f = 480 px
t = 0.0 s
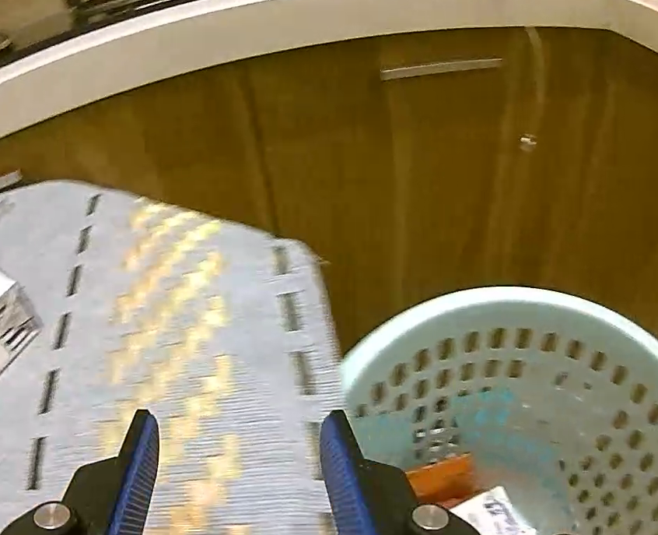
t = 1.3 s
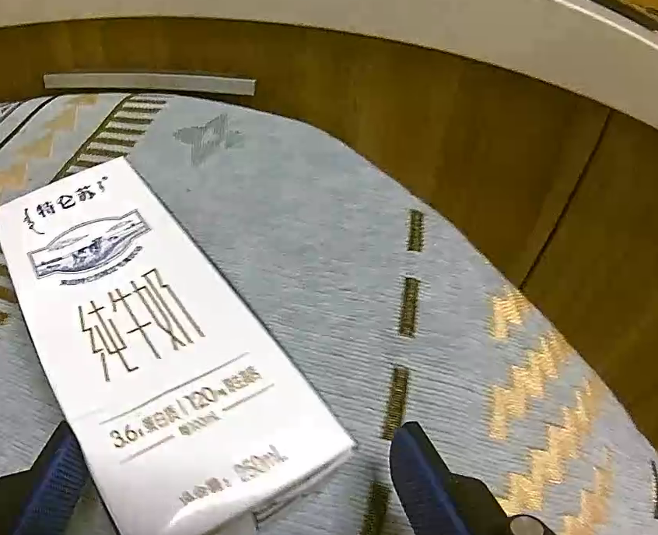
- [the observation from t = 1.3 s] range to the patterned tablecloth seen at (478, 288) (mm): 187
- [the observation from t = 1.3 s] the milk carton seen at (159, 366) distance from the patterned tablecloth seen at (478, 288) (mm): 129
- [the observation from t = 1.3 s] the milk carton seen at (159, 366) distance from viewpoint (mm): 106
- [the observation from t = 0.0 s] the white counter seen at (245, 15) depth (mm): 364
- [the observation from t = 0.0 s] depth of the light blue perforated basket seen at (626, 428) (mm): 295
